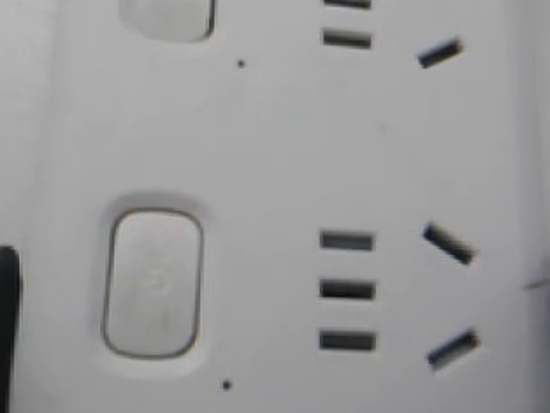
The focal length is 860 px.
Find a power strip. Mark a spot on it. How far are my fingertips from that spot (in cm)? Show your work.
Where the fingertips would meet: pixel (295, 344), depth ≈ 12.0 cm
Power strip: pixel (289, 341), depth ≈ 10.9 cm
Forward = object depth - fingertip depth = 10.9 - 12.0 = -1.1 cm
Right of the fingertips ≈ -0.1 cm
Down from the fingertips ≈ -0.3 cm
Straight-line distance = √(forward² + right² + down²) = √((-1.1)² + (-0.1)² + (-0.3)²) = 1.1 cm
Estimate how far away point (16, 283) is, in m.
0.12
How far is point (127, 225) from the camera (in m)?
0.11
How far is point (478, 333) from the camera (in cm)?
11.4
